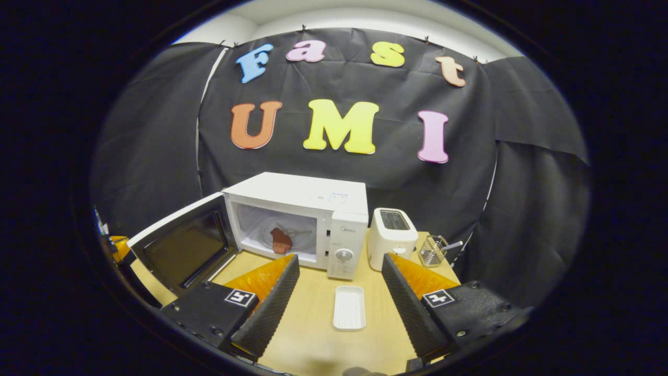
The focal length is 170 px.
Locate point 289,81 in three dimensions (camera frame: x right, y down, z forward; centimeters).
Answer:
(-27.0, -70.0, 70.2)

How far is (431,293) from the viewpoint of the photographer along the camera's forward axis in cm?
6.7

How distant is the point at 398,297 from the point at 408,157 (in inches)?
30.82

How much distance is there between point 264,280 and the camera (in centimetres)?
9.3

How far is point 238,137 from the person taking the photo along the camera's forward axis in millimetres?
801

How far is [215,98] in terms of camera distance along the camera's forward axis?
2.338 feet

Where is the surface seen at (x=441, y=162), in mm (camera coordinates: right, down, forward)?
(522, -176, 715)

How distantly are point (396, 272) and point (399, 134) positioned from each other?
792 millimetres

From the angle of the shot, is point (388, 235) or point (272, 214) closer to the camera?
point (388, 235)

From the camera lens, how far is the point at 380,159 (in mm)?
786

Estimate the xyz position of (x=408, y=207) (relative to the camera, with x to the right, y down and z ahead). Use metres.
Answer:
(0.373, 0.089, 0.825)

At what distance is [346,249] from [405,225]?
9.45 inches

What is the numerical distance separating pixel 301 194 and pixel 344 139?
0.48 metres

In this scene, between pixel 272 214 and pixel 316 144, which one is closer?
pixel 272 214

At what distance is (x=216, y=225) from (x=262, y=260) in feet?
0.63

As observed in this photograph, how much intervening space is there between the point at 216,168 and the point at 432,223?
138.1cm

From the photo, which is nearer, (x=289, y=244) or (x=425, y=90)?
(x=289, y=244)

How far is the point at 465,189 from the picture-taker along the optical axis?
0.73 metres

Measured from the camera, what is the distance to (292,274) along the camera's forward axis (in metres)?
0.12

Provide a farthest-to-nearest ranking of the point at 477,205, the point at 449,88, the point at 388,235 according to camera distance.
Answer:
the point at 477,205
the point at 449,88
the point at 388,235

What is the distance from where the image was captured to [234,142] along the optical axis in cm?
81.1

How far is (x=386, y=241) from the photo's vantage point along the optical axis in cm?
44.4

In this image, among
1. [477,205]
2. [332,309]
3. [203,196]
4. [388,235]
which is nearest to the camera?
[332,309]
